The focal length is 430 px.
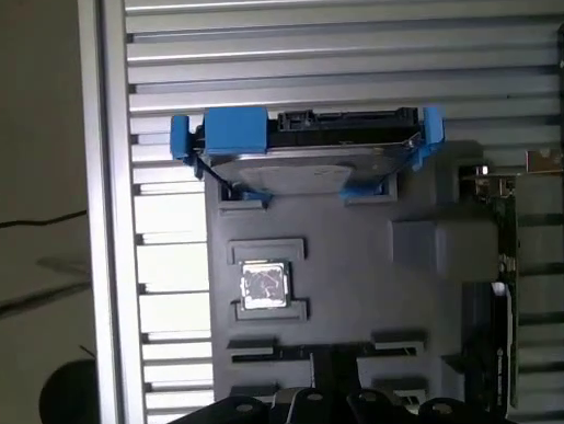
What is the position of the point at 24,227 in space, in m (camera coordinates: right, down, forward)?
(-0.698, 0.043, 1.190)

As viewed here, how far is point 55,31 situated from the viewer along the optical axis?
119.8 centimetres

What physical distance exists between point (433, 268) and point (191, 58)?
0.25 meters

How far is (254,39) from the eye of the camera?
347 mm

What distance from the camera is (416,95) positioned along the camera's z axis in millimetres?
341

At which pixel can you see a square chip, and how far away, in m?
[264, 285], 0.322 m

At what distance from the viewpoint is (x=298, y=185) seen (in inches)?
11.12

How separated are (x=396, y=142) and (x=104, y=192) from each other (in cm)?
24.8

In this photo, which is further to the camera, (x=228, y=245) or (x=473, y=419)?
(x=228, y=245)

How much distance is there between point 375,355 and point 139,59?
29.4 cm

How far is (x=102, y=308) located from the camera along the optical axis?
343mm

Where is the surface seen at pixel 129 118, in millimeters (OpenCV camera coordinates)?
(-120, -73, 351)

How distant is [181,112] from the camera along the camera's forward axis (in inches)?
13.71

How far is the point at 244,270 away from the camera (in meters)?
0.32

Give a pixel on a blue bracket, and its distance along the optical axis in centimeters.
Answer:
(237, 130), 18.4 centimeters

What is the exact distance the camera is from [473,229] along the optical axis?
19.4cm

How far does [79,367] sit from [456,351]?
1123 millimetres

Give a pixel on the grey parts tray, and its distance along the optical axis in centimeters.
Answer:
[363, 285], 33.0 centimeters

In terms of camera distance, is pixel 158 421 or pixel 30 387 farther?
pixel 30 387

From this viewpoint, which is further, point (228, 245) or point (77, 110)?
point (77, 110)
